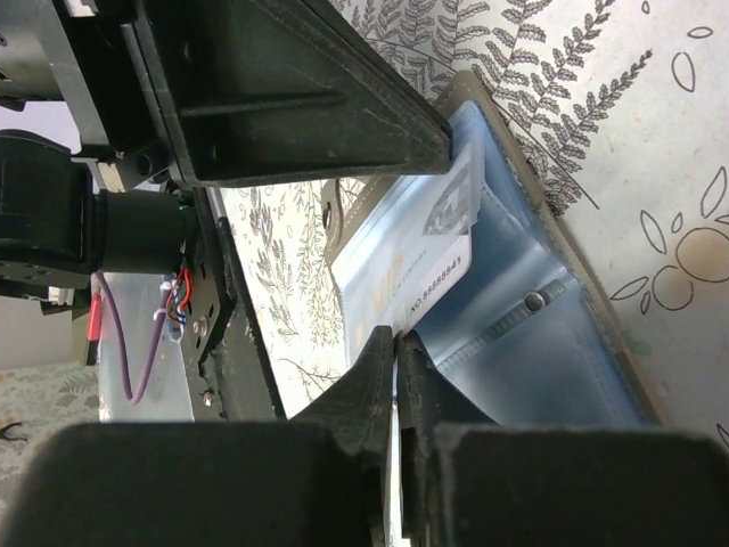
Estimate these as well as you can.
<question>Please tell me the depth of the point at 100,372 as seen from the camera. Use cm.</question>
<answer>78.7 cm.</answer>
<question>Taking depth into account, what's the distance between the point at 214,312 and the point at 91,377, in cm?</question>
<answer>213.4 cm.</answer>
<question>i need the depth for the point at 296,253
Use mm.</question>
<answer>254 mm.</answer>
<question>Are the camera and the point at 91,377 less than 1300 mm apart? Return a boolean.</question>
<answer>False</answer>
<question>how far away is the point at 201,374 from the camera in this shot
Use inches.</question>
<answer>14.0 in.</answer>
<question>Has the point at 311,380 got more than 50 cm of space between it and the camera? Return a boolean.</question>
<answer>False</answer>
